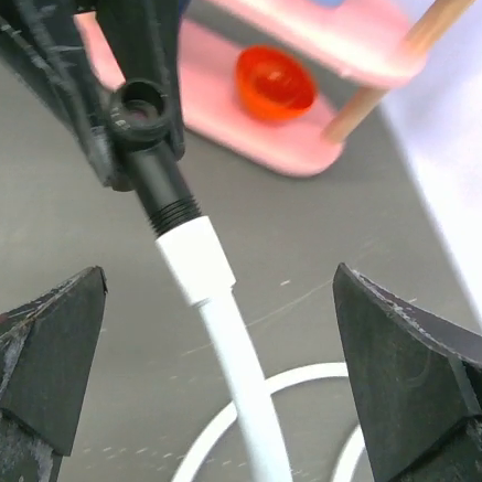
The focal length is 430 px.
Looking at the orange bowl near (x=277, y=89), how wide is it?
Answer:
Around 10.6cm.
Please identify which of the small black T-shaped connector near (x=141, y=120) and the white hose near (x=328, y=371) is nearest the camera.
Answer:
The small black T-shaped connector.
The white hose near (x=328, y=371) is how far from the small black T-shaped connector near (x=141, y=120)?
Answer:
Around 38.4cm.
